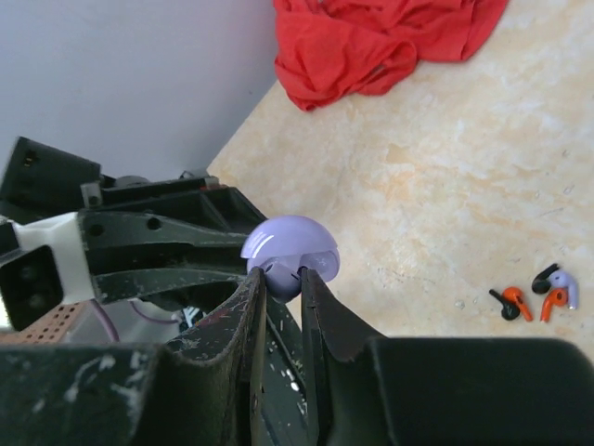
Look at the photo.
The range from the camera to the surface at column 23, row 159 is 25.4 cm.
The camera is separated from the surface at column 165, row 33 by 58.9 cm.
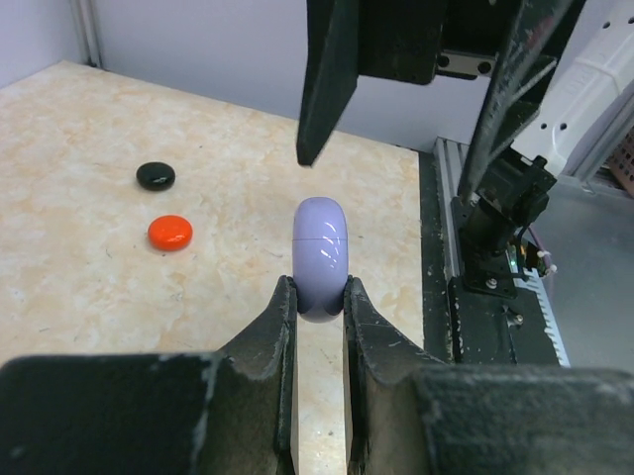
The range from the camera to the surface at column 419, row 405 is 3.6 cm.
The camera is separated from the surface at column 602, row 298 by 52.3 cm.
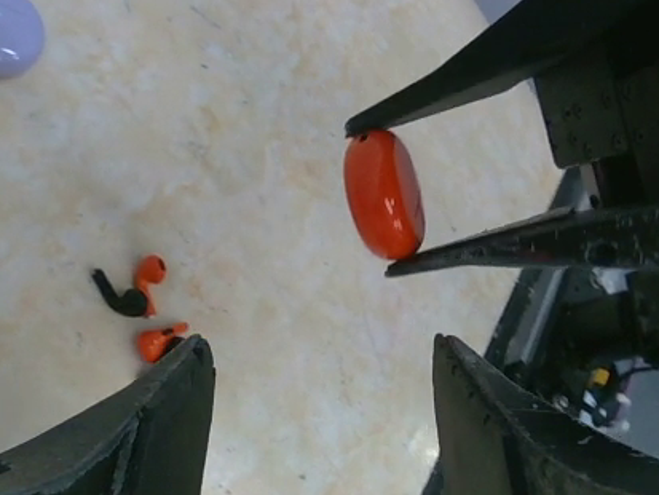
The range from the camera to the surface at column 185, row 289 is 34.4 cm.
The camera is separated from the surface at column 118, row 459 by 8.1 cm.
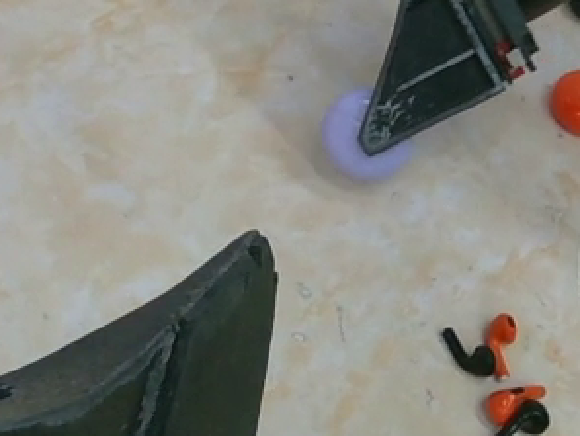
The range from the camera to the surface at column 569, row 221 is 42.5 cm.
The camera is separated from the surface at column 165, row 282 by 38.9 cm.
